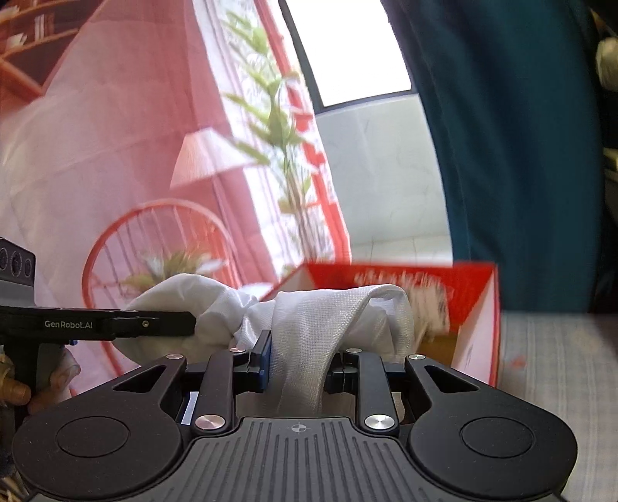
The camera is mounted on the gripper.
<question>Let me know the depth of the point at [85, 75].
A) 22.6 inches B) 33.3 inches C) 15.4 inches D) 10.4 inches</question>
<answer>C</answer>
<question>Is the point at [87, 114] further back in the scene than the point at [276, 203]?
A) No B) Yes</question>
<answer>A</answer>
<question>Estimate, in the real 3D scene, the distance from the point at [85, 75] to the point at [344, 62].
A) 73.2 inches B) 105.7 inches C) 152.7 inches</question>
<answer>A</answer>
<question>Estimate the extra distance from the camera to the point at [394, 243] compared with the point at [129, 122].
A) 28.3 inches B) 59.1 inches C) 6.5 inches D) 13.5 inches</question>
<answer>B</answer>
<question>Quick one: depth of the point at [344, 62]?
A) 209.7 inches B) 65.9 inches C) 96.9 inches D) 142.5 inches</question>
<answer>B</answer>
